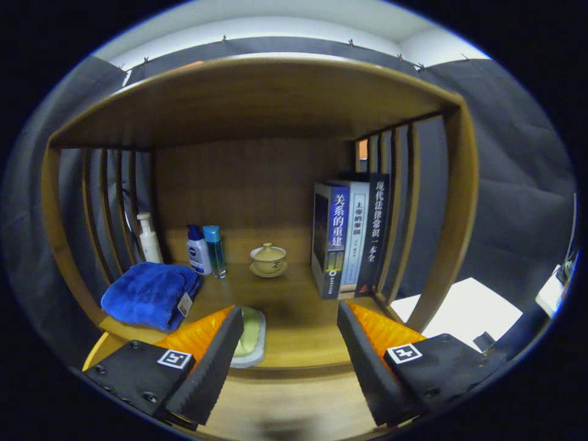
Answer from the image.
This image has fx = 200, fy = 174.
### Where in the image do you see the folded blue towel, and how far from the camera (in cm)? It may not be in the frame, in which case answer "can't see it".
[152, 294], 26 centimeters

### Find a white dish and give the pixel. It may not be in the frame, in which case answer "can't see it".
[251, 335]

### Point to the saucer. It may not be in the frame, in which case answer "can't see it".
[268, 275]

